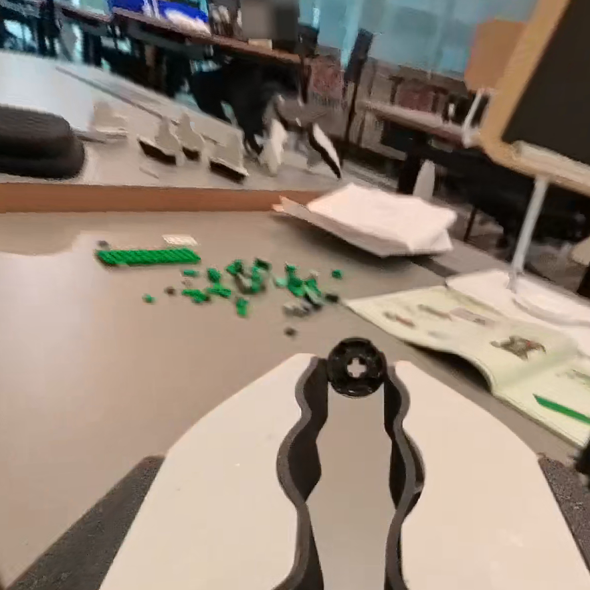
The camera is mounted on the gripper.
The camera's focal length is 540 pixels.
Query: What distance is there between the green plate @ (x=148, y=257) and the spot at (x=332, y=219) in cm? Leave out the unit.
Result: 23.7
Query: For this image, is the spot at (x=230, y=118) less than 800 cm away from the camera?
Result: Yes.
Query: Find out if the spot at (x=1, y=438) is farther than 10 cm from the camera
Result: Yes.
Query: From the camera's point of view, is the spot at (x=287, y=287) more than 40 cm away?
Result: Yes.
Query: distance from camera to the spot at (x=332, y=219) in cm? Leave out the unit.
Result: 69.9
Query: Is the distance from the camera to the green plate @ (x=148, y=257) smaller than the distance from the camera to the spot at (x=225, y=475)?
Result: No.
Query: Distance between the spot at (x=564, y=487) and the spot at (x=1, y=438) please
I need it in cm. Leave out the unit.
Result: 30.4
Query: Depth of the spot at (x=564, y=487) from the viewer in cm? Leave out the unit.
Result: 7.9
